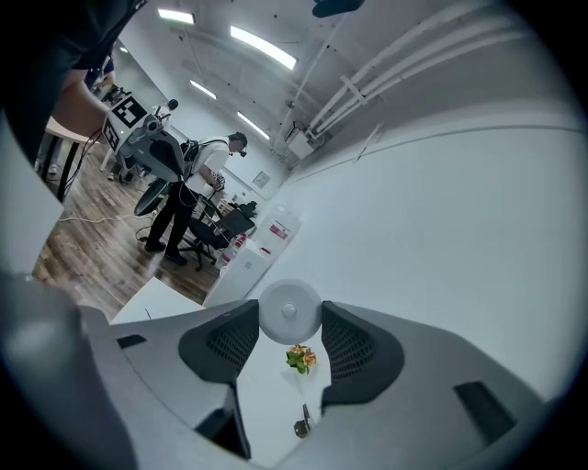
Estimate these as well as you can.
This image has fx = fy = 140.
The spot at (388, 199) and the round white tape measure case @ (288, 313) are 739mm apart.
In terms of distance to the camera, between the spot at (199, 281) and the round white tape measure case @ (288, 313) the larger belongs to the spot at (199, 281).
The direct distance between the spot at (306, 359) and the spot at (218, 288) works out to 1070mm.
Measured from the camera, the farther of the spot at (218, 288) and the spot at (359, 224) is the spot at (218, 288).
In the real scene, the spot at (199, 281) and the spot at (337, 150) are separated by 2776mm, point to point.
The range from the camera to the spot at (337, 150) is 2015mm.
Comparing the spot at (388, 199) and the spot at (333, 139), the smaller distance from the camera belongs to the spot at (388, 199).
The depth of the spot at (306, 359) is 359mm.
